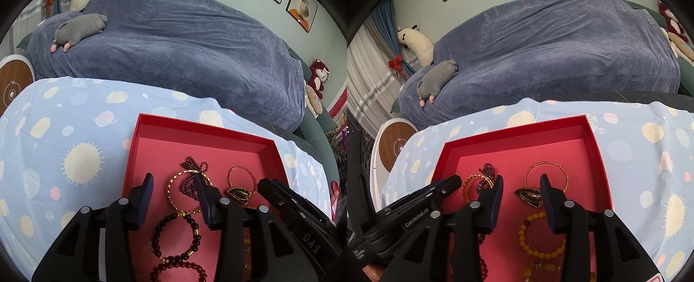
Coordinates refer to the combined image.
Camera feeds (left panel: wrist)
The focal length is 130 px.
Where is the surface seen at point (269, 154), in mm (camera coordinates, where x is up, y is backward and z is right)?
(-27, -206, 183)

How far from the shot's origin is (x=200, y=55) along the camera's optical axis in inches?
24.44

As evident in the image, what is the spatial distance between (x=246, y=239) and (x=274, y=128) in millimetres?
337

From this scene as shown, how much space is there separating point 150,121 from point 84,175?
0.378 ft

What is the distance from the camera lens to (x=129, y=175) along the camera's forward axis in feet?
0.417

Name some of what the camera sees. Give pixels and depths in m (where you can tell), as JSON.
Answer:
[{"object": "brooch", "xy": [236, 193], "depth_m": 0.168}, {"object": "grey plush toy", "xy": [80, 28]}, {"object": "gold chain bangle", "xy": [171, 195]}, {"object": "dark bead bracelet", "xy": [156, 236]}, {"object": "red box", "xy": [201, 127], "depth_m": 0.177}, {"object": "blue cloth", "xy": [76, 134], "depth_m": 0.172}]

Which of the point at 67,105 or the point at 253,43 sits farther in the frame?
the point at 253,43

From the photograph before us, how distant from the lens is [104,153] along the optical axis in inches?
6.64

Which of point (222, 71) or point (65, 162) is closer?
point (65, 162)

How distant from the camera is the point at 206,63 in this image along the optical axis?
1.975 feet

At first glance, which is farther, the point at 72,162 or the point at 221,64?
the point at 221,64

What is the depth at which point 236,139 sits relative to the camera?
7.72 inches

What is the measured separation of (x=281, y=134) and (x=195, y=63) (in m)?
0.514

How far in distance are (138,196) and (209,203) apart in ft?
0.158

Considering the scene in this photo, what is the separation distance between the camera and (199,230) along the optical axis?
138 millimetres

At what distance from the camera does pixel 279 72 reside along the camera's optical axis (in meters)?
0.786

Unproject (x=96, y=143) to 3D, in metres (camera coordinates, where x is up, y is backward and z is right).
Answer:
(-0.003, -0.175, -0.113)

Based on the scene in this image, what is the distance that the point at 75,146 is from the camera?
0.162 metres
